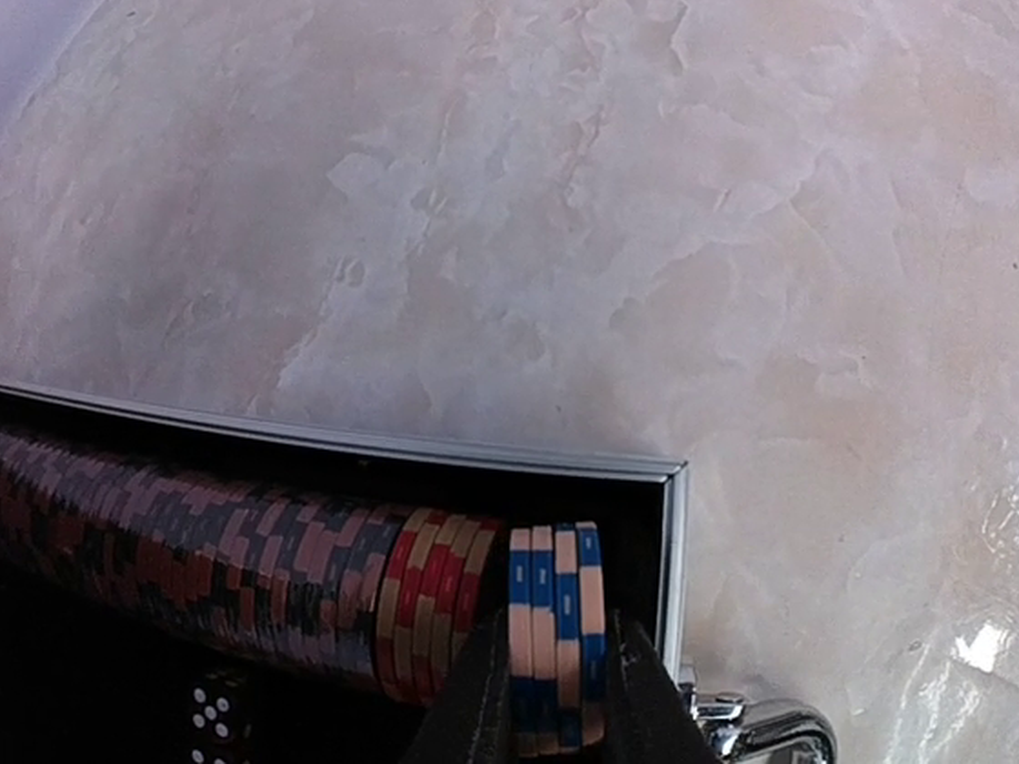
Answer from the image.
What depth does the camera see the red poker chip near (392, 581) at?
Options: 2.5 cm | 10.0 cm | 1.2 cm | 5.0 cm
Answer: 10.0 cm
